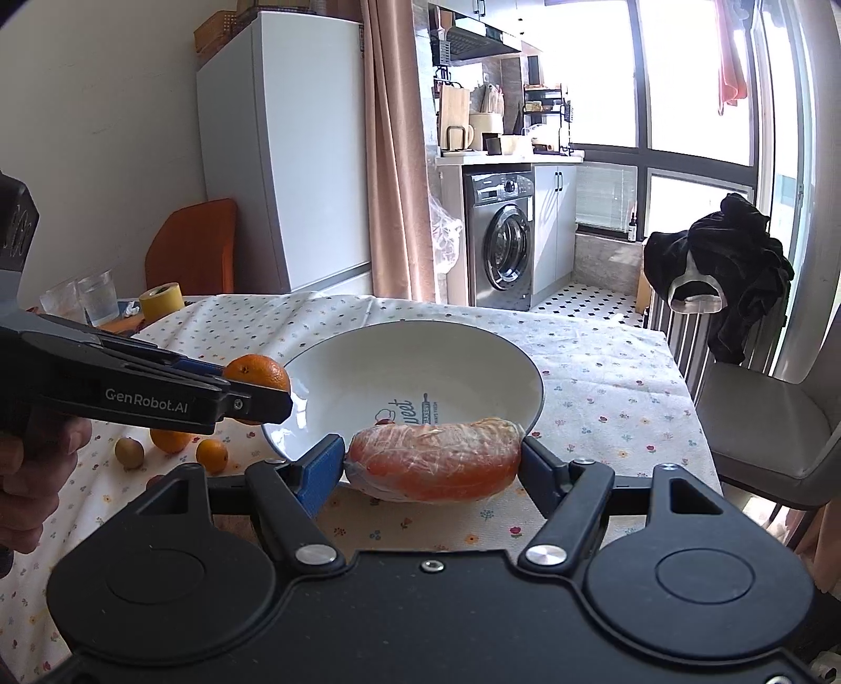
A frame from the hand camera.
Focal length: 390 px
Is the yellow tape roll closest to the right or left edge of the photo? Left
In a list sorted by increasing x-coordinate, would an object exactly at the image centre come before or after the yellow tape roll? After
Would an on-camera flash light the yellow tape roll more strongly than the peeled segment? No
